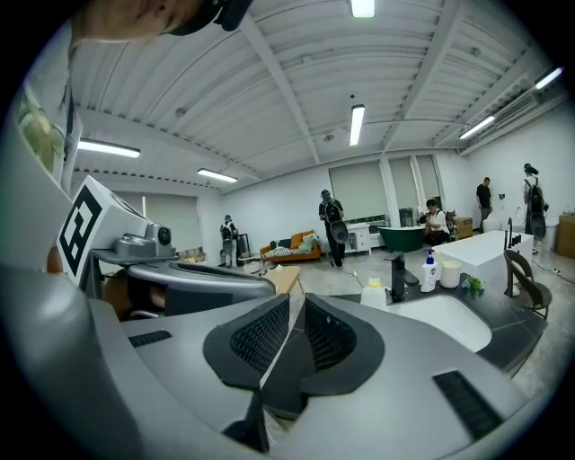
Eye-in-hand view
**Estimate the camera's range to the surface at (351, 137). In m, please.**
2.109 m

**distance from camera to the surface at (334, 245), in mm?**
2605 mm

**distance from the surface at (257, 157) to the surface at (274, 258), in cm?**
269.7 cm

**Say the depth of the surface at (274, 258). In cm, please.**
375.7 cm

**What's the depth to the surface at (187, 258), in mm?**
3592 mm

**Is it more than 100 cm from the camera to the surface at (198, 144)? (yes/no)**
yes

